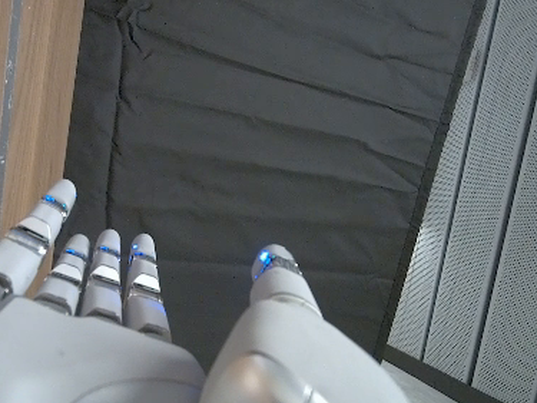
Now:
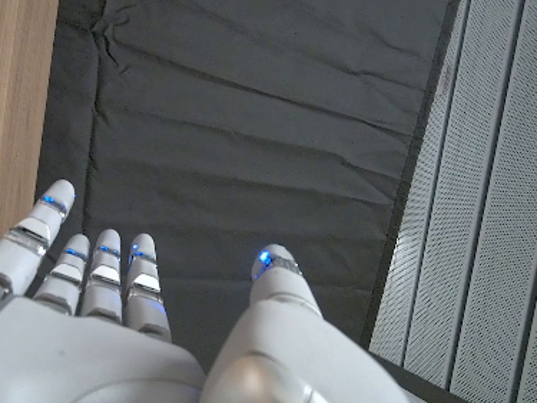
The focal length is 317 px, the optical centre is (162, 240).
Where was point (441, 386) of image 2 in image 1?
[463, 380]
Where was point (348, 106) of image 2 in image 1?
[372, 91]
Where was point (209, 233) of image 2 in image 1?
[229, 218]
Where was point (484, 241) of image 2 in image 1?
[513, 231]
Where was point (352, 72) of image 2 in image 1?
[377, 56]
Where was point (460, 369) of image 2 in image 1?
[483, 363]
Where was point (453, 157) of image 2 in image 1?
[480, 145]
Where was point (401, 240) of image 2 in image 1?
[425, 228]
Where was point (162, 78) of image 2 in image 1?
[184, 63]
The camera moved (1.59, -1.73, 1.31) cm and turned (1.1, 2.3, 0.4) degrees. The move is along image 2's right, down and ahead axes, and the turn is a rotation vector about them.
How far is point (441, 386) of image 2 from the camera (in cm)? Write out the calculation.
Same point in image 1: (463, 380)
Lens distortion: small, but non-square pixels can throw off triangulation
Depth: about 129.5 cm
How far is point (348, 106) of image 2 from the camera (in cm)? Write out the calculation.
Same point in image 1: (372, 91)
Lens distortion: small, but non-square pixels can throw off triangulation
Depth: about 71.8 cm
